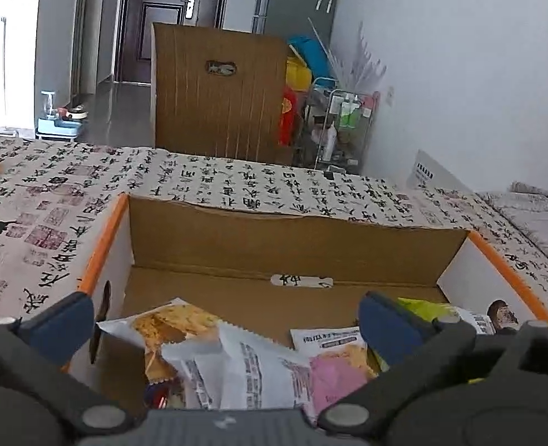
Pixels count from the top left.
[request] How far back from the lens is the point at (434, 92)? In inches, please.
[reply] Approx. 58.4 in.
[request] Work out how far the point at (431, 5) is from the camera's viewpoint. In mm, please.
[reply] Approx. 1472 mm.
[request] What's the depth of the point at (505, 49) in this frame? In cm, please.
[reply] Approx. 105.4 cm.
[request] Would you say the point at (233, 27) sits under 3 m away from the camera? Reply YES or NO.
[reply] NO.
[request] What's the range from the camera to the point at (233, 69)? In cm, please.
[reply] Approx. 109.3 cm.
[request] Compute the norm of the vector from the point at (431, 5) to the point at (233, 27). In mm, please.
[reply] Approx. 3226 mm.
